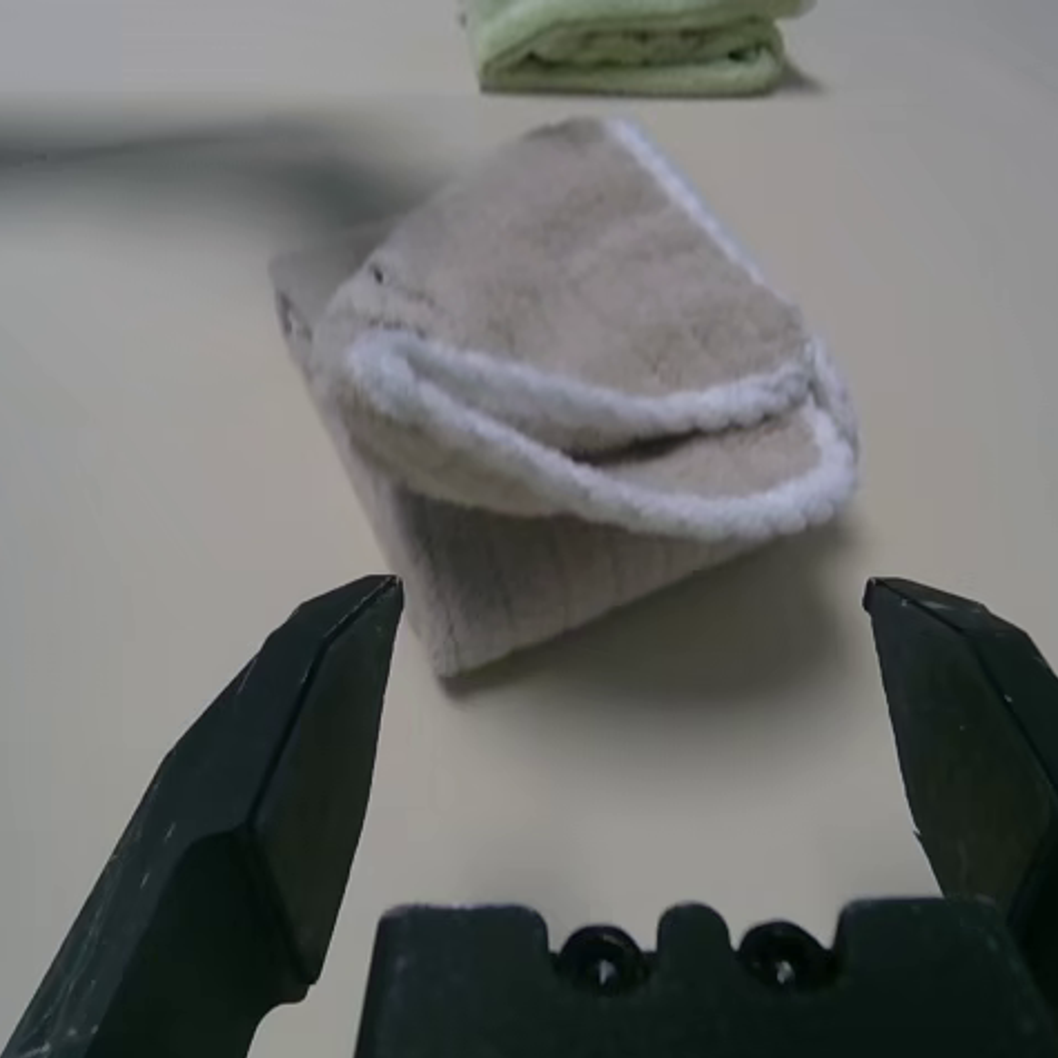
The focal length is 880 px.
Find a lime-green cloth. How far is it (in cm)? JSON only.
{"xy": [629, 41], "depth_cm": 39.1}
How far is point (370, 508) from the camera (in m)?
0.213
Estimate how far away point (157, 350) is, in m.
0.263
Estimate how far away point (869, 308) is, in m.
0.312
